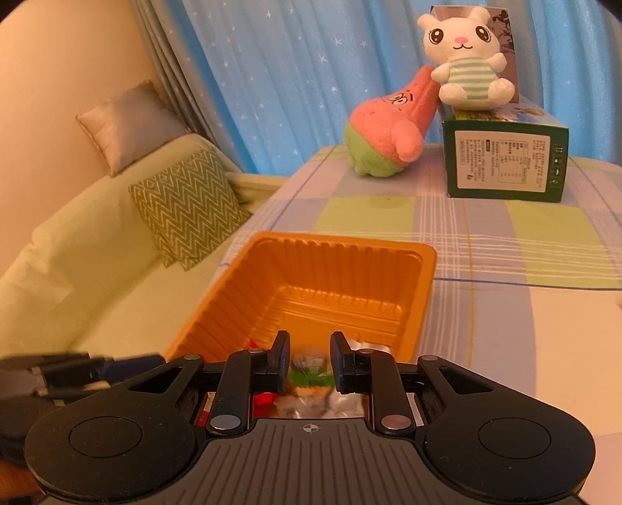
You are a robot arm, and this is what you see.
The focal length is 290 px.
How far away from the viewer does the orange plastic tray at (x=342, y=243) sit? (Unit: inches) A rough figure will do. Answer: About 12 in.
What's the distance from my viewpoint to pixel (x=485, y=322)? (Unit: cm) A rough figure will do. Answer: About 25 cm.
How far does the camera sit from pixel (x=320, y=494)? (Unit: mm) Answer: About 38 mm.
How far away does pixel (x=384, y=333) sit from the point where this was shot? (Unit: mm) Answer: About 282 mm.
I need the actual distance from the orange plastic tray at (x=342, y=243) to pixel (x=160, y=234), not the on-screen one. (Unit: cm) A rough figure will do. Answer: About 103 cm.
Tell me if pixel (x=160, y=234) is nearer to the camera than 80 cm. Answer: No.
